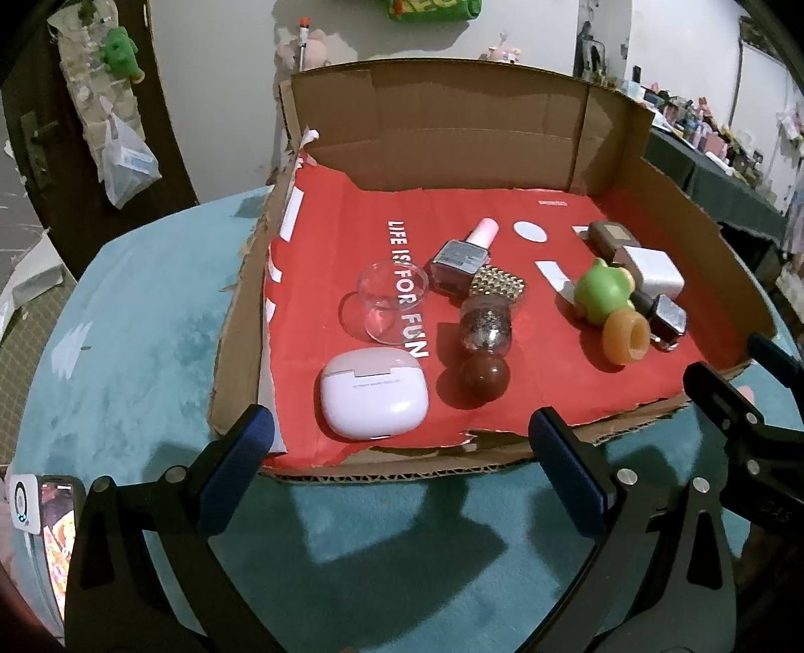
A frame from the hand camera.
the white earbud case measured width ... 5.0 cm.
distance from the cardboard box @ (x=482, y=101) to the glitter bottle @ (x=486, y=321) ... 21.2 cm.
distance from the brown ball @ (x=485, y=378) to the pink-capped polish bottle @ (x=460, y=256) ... 9.0 cm.
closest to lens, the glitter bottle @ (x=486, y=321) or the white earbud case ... The white earbud case.
